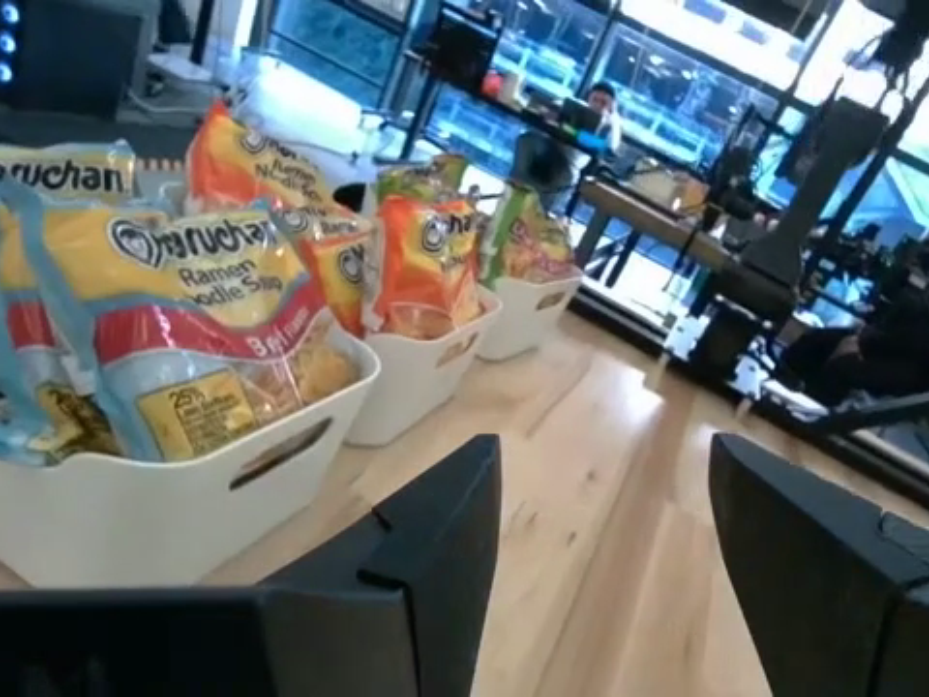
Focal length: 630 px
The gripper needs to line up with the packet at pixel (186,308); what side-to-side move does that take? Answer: Left by 141 millimeters.
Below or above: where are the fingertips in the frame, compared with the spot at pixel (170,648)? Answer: Above.
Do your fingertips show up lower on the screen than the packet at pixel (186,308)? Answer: Yes.
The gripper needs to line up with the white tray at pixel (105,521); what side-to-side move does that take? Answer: Left by 156 millimeters.
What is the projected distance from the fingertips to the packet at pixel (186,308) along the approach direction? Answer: 120 millimeters.
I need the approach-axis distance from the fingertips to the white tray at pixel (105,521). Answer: 76 millimeters.
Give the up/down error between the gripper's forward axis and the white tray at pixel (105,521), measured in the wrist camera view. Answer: Down by 66 millimeters.
